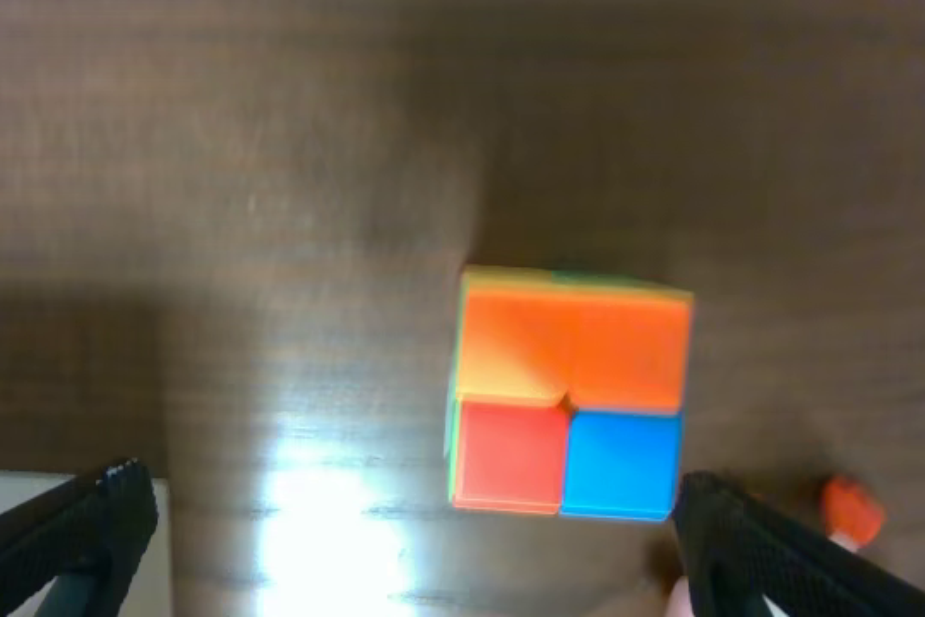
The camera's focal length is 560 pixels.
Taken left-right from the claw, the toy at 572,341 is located four centimetres right.
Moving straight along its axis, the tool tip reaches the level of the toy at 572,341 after three centimetres.
